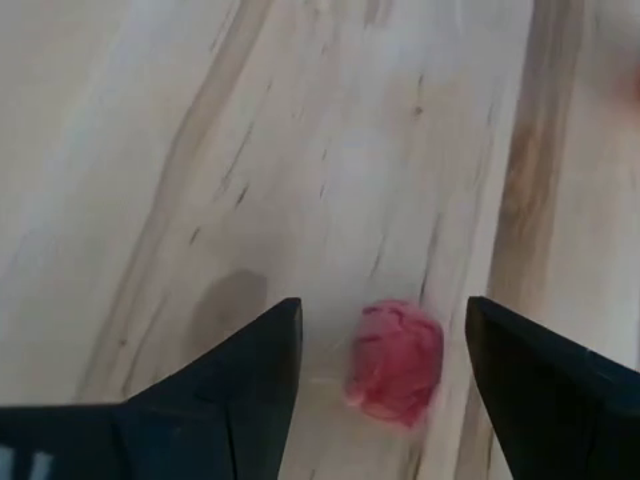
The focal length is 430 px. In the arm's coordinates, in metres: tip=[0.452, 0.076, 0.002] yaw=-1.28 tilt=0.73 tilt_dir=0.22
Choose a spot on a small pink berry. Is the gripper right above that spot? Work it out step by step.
Small pink berry: pixel (396, 360)
Spot straight below the gripper: (390, 316)
Offset right in the image ≈ -0.001 m
Offset up in the image ≈ -0.012 m
Image right, in the arm's axes = (cos(yaw), sin(yaw)) = (cos(-1.28), sin(-1.28)) = (0.287, -0.958)
Image up, in the arm's axes = (-sin(yaw), cos(yaw)) = (0.958, 0.287)
Move = offset right × image right + offset up × image up = -0.001 × (0.287, -0.958) + (-0.012) × (0.958, 0.287) = (-0.012, -0.002) m
Target = tip + move = (0.452, 0.076) + (-0.012, -0.002) = (0.440, 0.074) m
Length of the move = √((-0.012)² + (-0.002)²) = 0.012 m
Lined up (within 0.02 m)? 0.012 < 0.02, so yes
